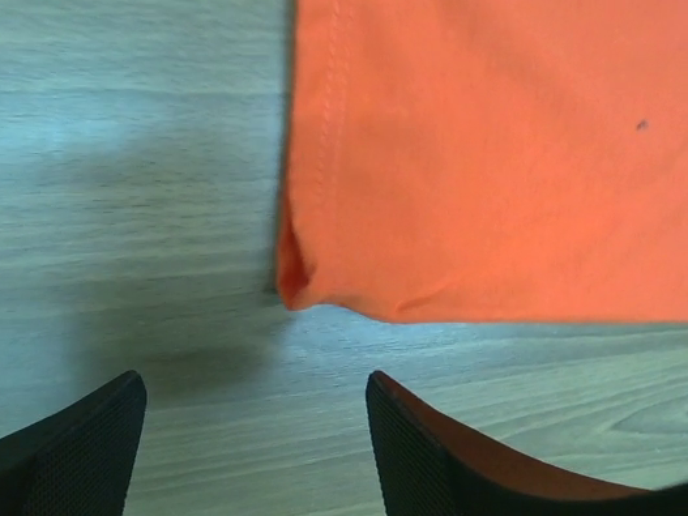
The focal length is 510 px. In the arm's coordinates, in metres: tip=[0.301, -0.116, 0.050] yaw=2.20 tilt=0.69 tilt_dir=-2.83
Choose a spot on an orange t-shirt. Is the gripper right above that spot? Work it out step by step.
Orange t-shirt: pixel (488, 148)
Spot straight below the gripper: (232, 351)
Error right in the image: about 0.094 m
Error up in the image: about 0.070 m
Image right, in the arm's axes = (cos(yaw), sin(yaw)) = (cos(2.20), sin(2.20)) = (-0.589, 0.808)
Image up, in the arm's axes = (-sin(yaw), cos(yaw)) = (-0.808, -0.589)
Move = error right * image right + error up * image up = 0.094 * (-0.589, 0.808) + 0.070 * (-0.808, -0.589) = (-0.112, 0.035) m
Target = tip + move = (0.301, -0.116) + (-0.112, 0.035) = (0.189, -0.081) m
Length of the move = sqrt((-0.112)^2 + 0.035^2) = 0.117 m
Lined up (within 0.02 m)? 0.117 >= 0.02, so no
